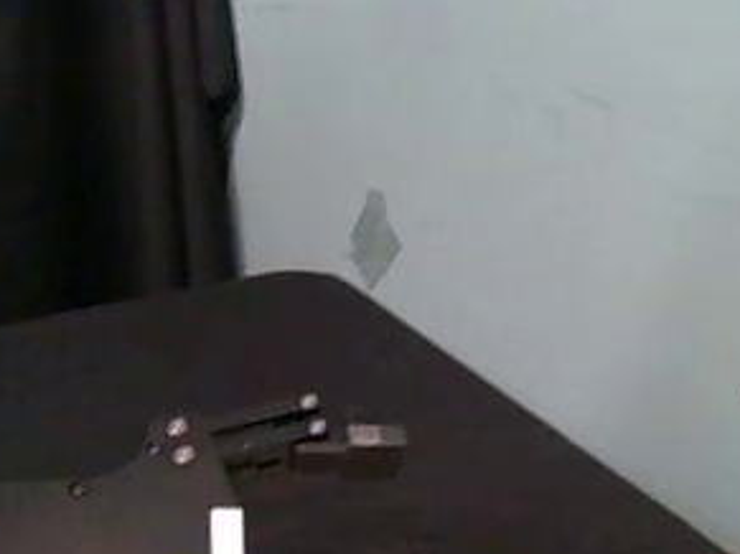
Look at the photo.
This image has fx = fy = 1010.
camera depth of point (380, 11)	666 millimetres
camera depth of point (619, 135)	490 millimetres
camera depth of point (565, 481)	502 millimetres
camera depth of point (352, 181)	738 millimetres
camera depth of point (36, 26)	907 millimetres
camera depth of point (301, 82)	784 millimetres
